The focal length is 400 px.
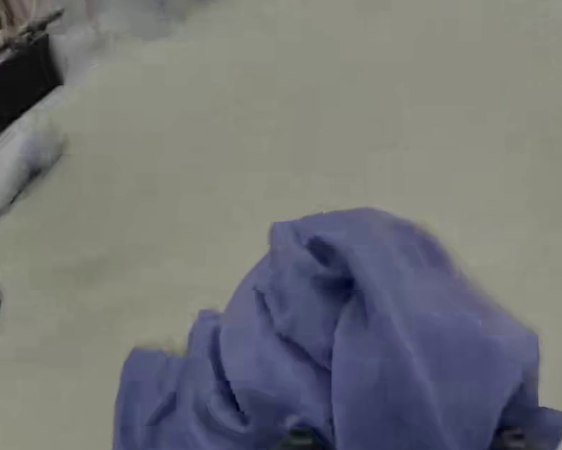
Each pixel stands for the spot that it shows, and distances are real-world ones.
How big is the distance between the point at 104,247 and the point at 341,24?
1.637 ft

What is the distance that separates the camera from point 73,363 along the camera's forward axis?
267 mm

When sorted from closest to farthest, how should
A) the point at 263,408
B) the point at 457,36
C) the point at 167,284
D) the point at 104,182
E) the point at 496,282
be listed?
the point at 263,408 < the point at 496,282 < the point at 167,284 < the point at 104,182 < the point at 457,36

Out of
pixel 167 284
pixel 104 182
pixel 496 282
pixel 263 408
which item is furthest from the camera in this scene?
pixel 104 182

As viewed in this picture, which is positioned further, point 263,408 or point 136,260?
point 136,260

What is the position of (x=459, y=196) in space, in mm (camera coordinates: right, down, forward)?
(147, -25, 310)

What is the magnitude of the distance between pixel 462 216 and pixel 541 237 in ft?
0.218

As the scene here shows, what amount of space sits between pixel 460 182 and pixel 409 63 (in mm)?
241

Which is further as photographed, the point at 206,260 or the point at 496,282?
the point at 206,260

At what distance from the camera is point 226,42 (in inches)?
24.05

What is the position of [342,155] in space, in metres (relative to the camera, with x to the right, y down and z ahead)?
(0.055, -0.065, 0.367)

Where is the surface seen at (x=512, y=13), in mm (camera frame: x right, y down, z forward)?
(419, -432, 626)

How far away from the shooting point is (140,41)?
698 mm

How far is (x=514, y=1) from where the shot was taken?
68.3cm

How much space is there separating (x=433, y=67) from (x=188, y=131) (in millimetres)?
313

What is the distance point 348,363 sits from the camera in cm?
13.7

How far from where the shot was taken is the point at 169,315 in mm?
279

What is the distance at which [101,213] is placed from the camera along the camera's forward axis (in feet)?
1.216

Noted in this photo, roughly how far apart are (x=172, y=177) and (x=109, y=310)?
0.468ft

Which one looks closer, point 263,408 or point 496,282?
point 263,408

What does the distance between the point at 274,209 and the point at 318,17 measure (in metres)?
0.468

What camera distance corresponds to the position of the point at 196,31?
26.62 inches

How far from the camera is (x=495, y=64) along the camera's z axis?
0.469 meters
